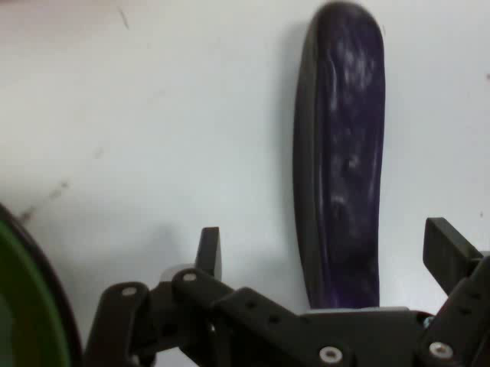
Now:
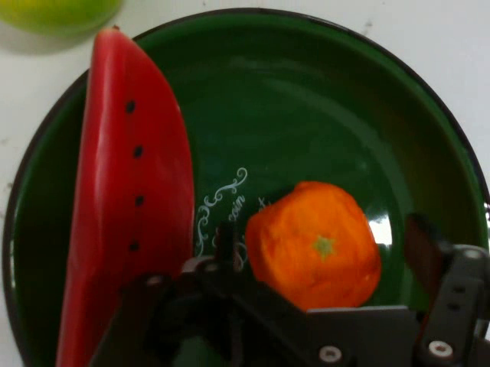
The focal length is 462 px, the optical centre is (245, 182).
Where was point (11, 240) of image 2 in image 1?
out of view
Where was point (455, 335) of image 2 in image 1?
on the gripper
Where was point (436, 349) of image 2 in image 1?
on the gripper
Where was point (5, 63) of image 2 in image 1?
out of view
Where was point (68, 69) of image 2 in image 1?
out of view
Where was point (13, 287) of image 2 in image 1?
out of view
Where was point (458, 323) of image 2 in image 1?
on the gripper
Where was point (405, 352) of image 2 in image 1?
on the gripper
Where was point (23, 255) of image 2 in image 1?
out of view
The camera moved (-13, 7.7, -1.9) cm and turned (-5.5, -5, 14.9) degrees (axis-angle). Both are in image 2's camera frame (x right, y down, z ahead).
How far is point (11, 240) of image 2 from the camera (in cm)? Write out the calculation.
In image 1: out of view, so can't triangulate
Depth ≈ 21.1 cm
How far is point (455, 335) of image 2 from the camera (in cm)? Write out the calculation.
In image 1: it moves with the camera, so can't triangulate
Depth ≈ 9.7 cm
